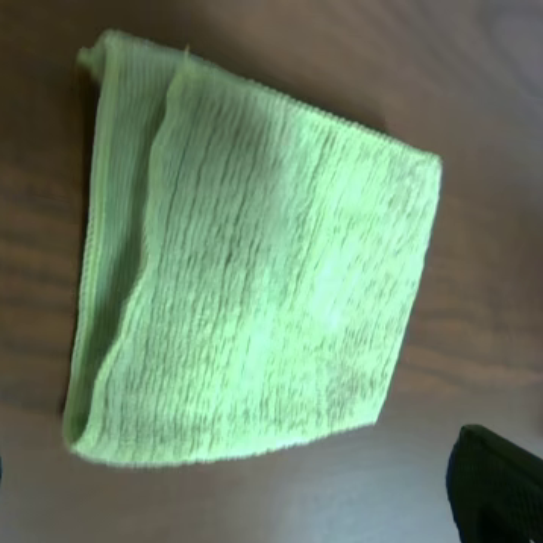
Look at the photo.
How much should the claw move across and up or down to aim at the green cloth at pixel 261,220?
right: 1.6 centimetres, up: 1.3 centimetres
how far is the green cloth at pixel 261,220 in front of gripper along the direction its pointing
9.2 centimetres
